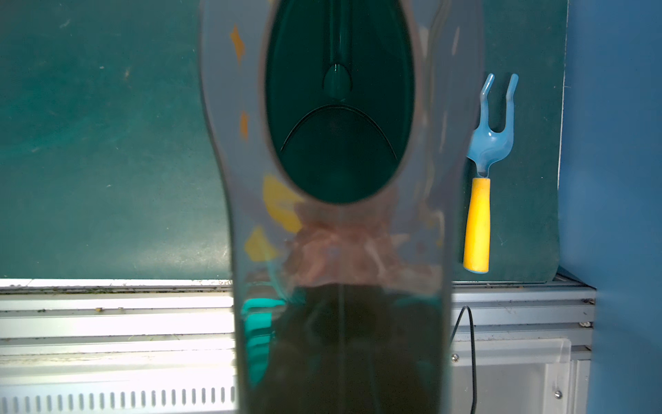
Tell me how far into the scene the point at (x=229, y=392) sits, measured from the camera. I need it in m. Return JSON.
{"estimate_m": 0.285}
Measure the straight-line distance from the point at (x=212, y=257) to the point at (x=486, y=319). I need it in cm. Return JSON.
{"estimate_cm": 36.8}
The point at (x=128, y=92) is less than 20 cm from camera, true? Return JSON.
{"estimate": false}
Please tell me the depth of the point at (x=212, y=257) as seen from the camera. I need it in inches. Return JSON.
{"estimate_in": 10.8}
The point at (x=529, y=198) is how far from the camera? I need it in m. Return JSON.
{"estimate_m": 0.313}
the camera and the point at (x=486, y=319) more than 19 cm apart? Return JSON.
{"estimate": true}
